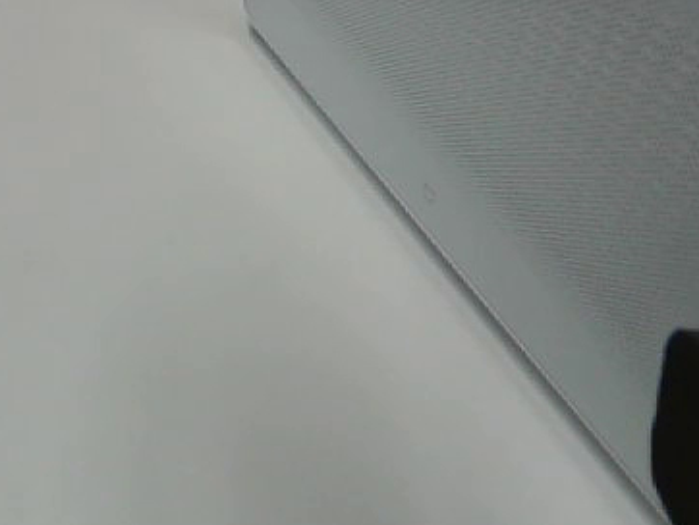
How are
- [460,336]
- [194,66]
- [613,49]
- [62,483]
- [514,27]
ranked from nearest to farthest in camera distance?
[613,49] → [514,27] → [62,483] → [460,336] → [194,66]

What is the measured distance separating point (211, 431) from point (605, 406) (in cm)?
15.4

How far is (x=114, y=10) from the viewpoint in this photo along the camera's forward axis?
21.10 inches

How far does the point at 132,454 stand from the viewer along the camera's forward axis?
38.4cm

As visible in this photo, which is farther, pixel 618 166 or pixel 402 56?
pixel 402 56

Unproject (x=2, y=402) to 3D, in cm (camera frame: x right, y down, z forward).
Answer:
(-14.2, 5.7, 39.3)

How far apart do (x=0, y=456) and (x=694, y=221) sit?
27.0 cm

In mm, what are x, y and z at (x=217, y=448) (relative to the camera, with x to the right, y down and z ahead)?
(-53, 74, 388)

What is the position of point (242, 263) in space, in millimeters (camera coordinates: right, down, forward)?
(-49, 1, 440)

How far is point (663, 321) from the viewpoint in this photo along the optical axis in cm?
32.5

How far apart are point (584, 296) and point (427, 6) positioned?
0.405ft

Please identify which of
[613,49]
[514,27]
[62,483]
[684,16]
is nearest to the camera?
[684,16]

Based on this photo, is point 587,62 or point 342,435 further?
point 342,435

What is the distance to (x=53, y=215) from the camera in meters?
0.449

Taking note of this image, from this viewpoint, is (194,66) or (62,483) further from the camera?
(194,66)

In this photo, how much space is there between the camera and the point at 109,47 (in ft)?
1.698

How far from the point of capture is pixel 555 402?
0.410m

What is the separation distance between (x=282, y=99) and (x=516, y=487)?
22.9 cm

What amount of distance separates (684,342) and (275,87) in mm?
408

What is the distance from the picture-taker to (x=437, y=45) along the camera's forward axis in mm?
370

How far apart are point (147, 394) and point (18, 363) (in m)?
0.058

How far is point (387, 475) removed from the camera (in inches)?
15.19

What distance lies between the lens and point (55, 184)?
0.460m
